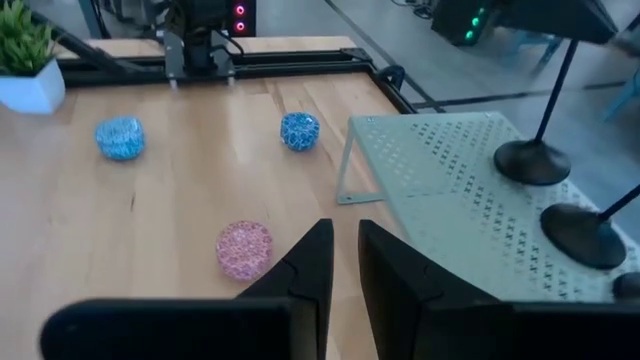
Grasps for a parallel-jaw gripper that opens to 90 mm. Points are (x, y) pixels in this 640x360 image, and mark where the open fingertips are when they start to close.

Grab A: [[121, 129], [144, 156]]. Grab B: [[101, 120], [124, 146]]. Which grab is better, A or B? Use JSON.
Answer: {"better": "A", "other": "finger_hits_object"}

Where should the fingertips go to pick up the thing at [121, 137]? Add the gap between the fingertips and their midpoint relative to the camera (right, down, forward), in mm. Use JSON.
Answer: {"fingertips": [[92, 153], [153, 138]], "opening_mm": 82, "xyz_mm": [-284, -47, 471]}

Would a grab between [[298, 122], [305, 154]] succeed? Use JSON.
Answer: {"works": true}

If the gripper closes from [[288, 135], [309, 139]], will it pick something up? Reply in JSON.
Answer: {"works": false, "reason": "too_narrow"}

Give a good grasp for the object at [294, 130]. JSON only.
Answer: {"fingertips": [[274, 134], [323, 140]]}

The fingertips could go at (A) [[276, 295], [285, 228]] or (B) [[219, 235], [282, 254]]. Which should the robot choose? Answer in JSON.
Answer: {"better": "B", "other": "slips"}

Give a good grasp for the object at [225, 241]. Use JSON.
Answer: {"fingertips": [[208, 261], [280, 253]]}

